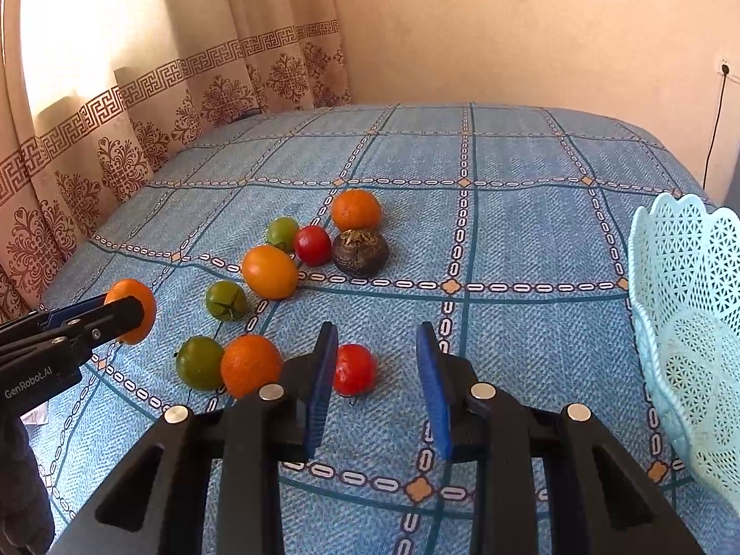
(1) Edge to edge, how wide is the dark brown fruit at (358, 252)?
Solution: 3.9 cm
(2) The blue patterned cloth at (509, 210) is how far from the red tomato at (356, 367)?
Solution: 18.0 cm
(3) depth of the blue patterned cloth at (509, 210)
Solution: 24.8 cm
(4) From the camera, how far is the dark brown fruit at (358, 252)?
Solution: 21.7 cm
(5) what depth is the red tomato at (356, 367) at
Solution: 15.1 cm
